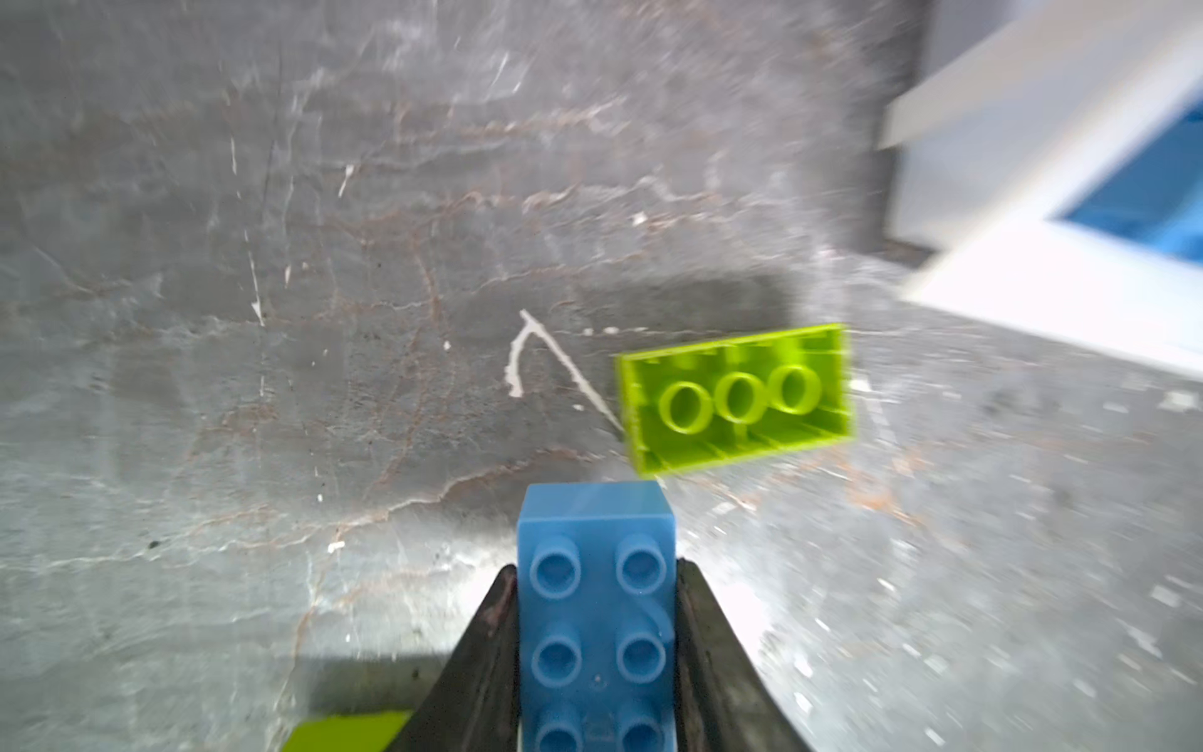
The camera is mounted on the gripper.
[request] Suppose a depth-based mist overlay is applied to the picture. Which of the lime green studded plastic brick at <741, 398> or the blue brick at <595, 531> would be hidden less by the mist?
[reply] The blue brick.
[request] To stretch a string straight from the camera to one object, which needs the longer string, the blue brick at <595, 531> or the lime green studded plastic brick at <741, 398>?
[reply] The lime green studded plastic brick.
